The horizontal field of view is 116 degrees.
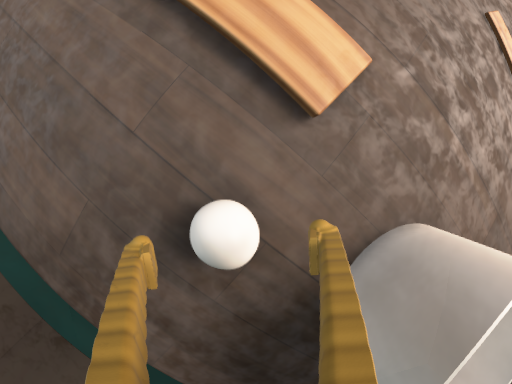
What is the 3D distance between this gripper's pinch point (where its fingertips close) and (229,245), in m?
0.053

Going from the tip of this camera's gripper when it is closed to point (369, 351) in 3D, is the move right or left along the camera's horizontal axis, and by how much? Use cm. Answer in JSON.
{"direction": "right", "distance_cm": 6.0}

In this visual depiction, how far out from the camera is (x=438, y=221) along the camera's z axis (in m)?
0.402

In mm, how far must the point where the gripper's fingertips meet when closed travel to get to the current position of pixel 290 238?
169

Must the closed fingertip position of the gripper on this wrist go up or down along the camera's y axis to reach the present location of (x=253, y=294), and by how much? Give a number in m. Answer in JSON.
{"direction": "down", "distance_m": 0.111}

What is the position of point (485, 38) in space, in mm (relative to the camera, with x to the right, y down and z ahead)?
(588, -393, 370)

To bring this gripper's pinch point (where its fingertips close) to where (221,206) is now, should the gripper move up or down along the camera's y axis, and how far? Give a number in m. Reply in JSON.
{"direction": "up", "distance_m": 0.035}

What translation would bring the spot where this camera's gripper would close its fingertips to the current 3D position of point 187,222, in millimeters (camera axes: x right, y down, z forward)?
(-78, -8, 134)

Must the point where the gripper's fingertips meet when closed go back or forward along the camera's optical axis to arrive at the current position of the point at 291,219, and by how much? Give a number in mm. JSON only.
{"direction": "forward", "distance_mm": 147}

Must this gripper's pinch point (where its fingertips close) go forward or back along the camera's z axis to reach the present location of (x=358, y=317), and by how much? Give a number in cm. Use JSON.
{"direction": "back", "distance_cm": 13.9}

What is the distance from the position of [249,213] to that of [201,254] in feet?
0.254

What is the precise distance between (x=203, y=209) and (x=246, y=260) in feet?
0.266

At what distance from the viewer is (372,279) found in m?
0.325

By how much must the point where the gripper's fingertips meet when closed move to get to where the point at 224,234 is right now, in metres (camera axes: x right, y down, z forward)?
(-0.013, -0.005, 0.052)

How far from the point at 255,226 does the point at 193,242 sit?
0.257 ft

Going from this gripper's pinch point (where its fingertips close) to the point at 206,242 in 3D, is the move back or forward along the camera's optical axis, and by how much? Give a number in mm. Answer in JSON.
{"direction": "forward", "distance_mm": 53}

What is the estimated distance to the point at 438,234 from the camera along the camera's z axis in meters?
0.320

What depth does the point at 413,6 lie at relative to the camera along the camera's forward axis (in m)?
0.348

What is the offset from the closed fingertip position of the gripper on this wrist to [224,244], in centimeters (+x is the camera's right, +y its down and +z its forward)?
(-1.3, 0.6, 5.1)

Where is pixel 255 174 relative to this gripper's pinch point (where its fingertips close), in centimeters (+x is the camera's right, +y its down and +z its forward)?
(2.2, -7.7, 13.5)
